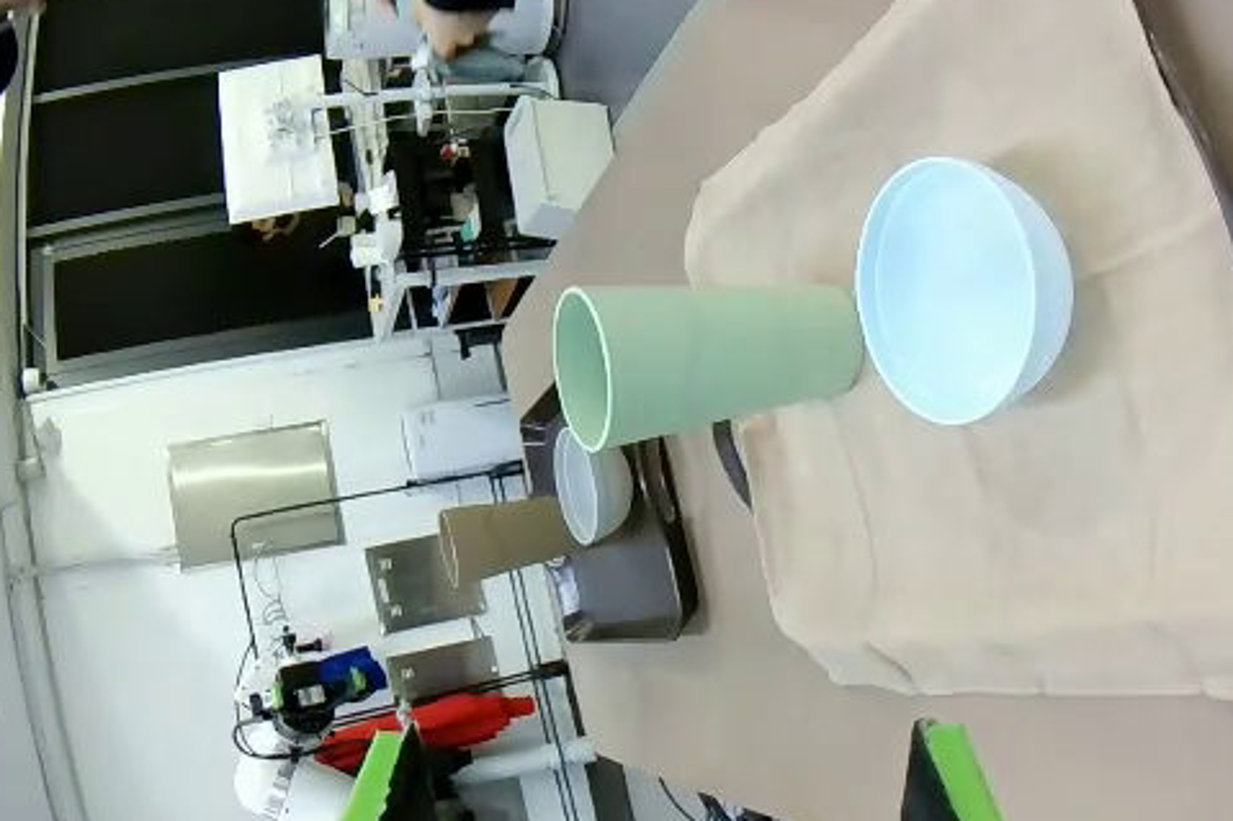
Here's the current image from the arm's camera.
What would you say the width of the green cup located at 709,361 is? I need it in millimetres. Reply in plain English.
Edge to edge, the green cup located at 709,361 spans 72 mm.
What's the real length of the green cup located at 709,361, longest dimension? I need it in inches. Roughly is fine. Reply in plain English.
The estimate for the length of the green cup located at 709,361 is 7 in.
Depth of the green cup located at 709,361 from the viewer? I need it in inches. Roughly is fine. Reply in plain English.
Along the camera's viewing axis, the green cup located at 709,361 is 18 in out.
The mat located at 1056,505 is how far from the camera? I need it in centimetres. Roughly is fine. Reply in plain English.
The distance from the camera to the mat located at 1056,505 is 39 cm.
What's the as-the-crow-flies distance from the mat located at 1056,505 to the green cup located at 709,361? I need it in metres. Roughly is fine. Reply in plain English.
The real-world distance between the mat located at 1056,505 and the green cup located at 709,361 is approximately 0.18 m.
